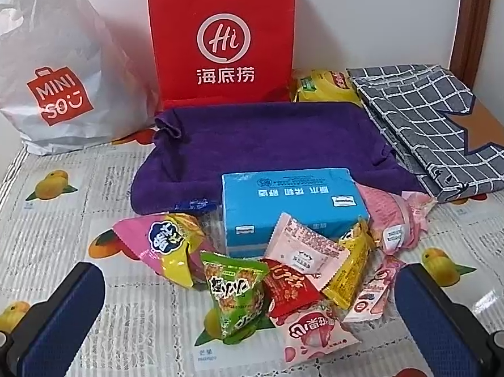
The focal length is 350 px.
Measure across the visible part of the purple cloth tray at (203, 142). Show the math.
Real span: about 34.8 cm
Edges: (143, 162), (386, 142)
Span in pixels = sqrt((386 - 143)^2 + (162 - 142)^2) = 244 px
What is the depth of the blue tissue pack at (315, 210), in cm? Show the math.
Real span: about 15.3 cm
Edges: (223, 216), (365, 208)
Span in pixels = sqrt((365 - 223)^2 + (216 - 208)^2) = 142 px
Distance = focal length * real span / span in pixels = 350 * 15.3 / 142 = 37.7 cm
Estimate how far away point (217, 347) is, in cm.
29.0
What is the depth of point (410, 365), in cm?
26.5
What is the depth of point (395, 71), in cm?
65.1
